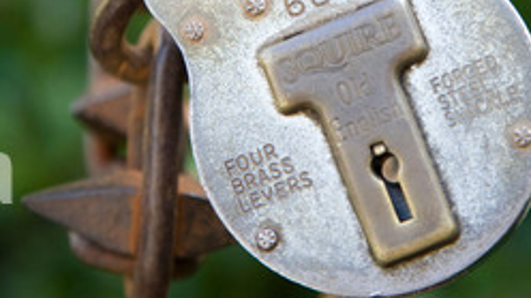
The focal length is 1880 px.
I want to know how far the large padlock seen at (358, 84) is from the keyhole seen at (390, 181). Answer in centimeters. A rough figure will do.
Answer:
2 cm.
